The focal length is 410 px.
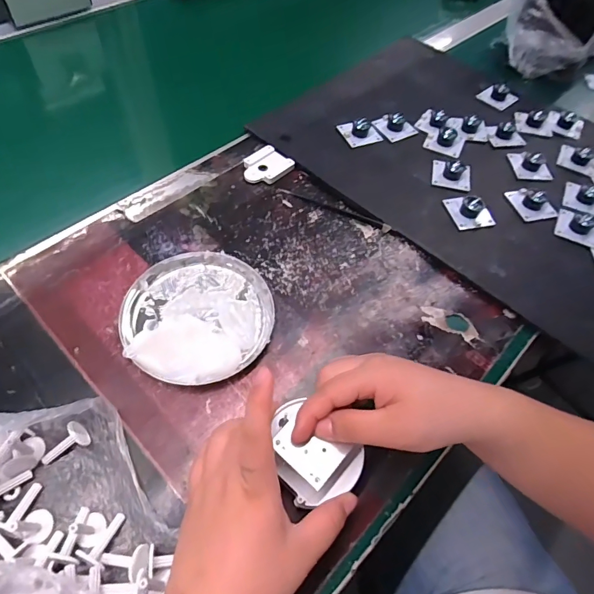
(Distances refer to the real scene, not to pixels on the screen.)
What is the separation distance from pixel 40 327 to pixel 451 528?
0.476m

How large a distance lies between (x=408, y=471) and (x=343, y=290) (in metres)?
0.165

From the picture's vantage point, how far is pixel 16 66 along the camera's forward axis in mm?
715

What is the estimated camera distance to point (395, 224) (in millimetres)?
431

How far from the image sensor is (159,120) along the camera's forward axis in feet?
3.172

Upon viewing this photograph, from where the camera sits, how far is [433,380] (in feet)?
0.858

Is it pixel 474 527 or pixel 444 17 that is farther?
pixel 444 17

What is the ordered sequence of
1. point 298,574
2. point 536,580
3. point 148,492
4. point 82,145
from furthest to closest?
point 82,145
point 536,580
point 148,492
point 298,574

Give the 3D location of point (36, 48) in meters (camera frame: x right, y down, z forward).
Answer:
(-0.412, -0.395, 0.644)

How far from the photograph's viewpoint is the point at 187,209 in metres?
0.431

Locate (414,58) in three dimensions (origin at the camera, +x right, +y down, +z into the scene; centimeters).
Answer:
(17.8, -36.0, 62.8)

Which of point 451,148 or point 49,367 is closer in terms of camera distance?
point 49,367

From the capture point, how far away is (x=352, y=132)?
50.5cm

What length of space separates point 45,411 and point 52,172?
76.5 centimetres

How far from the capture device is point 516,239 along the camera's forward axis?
0.437m

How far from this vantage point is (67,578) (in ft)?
0.779

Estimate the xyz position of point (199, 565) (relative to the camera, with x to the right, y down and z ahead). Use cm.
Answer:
(-5.2, 14.3, 21.7)

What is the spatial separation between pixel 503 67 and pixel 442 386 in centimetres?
59.6

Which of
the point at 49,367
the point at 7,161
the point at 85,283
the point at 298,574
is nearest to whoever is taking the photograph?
the point at 298,574

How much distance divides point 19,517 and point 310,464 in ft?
0.639

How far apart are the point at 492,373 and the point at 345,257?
0.169m

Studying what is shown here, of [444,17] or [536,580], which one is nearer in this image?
[536,580]

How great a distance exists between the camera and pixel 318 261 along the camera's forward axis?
1.345 feet
